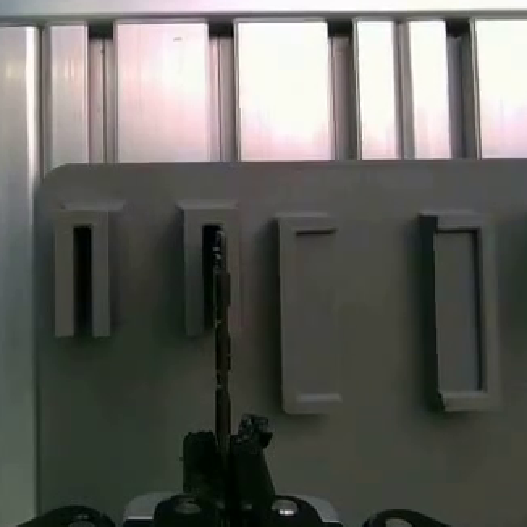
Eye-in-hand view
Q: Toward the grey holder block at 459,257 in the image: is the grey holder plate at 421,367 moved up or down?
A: up
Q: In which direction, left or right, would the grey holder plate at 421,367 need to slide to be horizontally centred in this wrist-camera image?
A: left
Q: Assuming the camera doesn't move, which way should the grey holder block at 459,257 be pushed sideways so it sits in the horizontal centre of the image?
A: left
